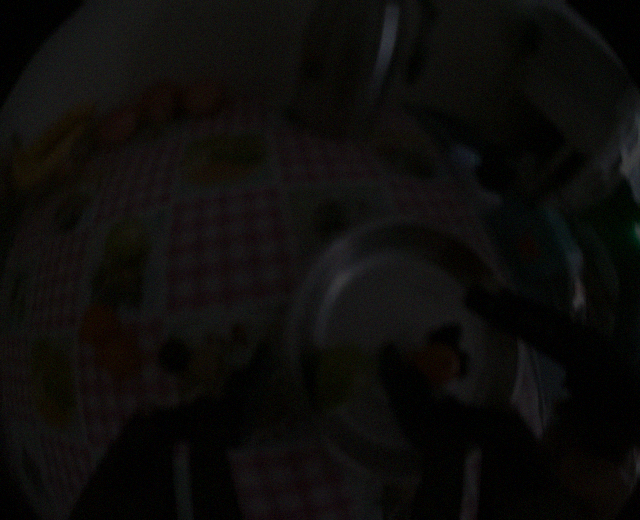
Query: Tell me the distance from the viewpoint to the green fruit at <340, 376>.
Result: 154 millimetres
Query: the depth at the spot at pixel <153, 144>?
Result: 251 millimetres
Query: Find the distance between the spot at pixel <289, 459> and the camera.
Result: 154 millimetres
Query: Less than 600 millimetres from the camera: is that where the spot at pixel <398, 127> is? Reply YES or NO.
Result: YES
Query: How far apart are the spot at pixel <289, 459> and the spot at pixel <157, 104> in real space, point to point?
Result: 474 millimetres
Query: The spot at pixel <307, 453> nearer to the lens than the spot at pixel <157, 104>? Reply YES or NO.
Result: YES
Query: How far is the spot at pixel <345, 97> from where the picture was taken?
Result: 241 millimetres
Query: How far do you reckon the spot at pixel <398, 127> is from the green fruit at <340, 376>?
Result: 385 millimetres
